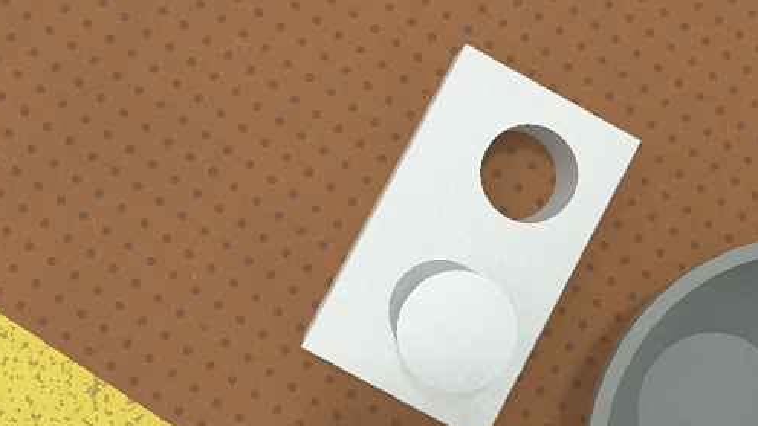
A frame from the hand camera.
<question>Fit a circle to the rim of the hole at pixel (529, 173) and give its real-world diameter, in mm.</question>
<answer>30 millimetres.</answer>
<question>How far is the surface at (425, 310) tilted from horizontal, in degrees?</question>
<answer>0 degrees.</answer>
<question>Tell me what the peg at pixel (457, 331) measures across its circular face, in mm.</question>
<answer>30 millimetres.</answer>
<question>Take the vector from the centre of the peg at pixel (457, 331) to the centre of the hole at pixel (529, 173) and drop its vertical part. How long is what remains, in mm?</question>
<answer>48 millimetres.</answer>
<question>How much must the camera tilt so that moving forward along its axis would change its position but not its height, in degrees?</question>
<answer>87 degrees.</answer>
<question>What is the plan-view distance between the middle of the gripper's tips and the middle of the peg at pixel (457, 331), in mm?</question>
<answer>28 millimetres.</answer>
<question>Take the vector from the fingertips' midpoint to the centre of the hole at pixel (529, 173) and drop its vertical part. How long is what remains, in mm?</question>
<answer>74 millimetres.</answer>
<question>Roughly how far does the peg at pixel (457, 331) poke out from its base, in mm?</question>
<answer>33 millimetres.</answer>
